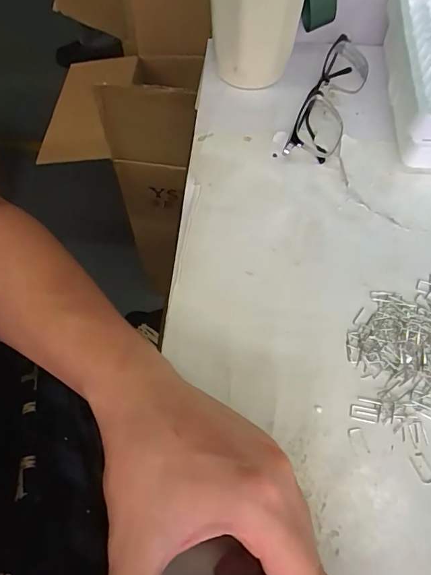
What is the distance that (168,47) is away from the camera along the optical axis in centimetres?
86.6

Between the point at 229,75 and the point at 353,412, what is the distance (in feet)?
1.034

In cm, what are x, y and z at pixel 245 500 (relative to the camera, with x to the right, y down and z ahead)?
(1.2, 8.8, 17.5)

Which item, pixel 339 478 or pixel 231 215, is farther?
pixel 231 215

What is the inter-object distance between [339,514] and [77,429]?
0.804 ft

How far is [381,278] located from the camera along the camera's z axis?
30.7 cm

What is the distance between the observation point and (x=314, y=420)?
10.23 inches

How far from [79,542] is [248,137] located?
368 mm

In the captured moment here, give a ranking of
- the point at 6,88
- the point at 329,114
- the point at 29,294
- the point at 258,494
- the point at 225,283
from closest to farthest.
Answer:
the point at 258,494
the point at 29,294
the point at 225,283
the point at 329,114
the point at 6,88

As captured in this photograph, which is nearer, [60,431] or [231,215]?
[231,215]

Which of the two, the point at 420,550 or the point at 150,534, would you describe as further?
the point at 420,550

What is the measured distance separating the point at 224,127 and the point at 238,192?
0.246 ft

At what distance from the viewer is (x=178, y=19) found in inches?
32.26

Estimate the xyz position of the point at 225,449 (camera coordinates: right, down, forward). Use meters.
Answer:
(0.005, 0.073, 0.192)

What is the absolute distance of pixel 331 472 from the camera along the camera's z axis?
24.7 cm

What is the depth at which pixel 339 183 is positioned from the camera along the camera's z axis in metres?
0.349

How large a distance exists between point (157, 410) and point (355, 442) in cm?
12.7

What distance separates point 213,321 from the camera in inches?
11.47

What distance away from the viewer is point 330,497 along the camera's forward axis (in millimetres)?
241

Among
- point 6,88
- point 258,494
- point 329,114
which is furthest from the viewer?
point 6,88

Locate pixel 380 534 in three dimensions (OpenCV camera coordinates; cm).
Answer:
(9.0, 13.5, 23.2)

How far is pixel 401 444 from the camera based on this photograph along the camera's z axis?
25.4 cm

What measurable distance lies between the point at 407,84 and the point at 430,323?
0.698ft
